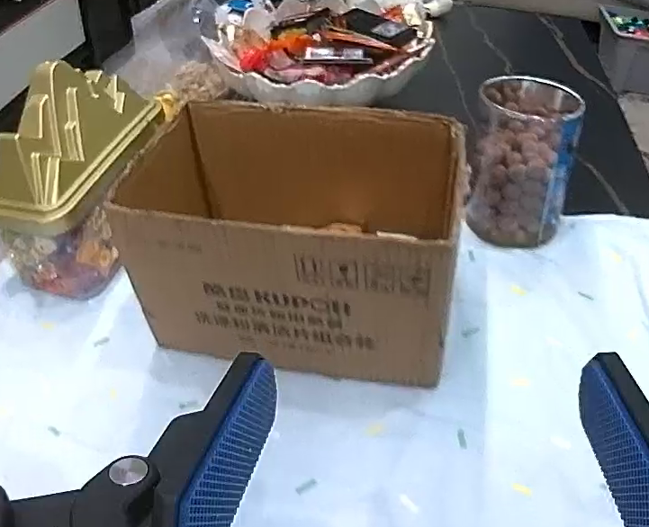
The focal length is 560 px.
Operator: Distance from camera: which is greater, the spot at (36, 36) or the spot at (432, 220)? Return JSON.
Robot: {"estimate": "spot at (36, 36)"}
Operator: In this picture, how far from the camera is the spot at (571, 102)? Measure in centimetres. Return JSON.
Robot: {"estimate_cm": 46.4}
Operator: Depth to the spot at (84, 105), please. Measure in centimetres. Return JSON.
Robot: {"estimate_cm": 47.5}
Operator: What's the depth of the spot at (169, 168) in this frame? Measure in centimetres. Return JSON.
Robot: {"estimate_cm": 43.8}
Operator: The spot at (27, 394) — depth? Measure in centimetres. Return JSON.
Robot: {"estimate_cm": 42.3}
Operator: how far is the spot at (121, 95) from the spot at (84, 105) in real life
Measure in centimetres. Return JSON.
Robot: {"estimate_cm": 5.4}
Operator: Give the depth of the spot at (121, 95) relative to the camera. Measure in centimetres. Return JSON.
Robot: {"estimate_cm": 52.0}
Operator: In the actual world, the spot at (169, 168) is how far from the spot at (36, 36)? Measure in centimetres. Return JSON.
Robot: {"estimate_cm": 139.2}
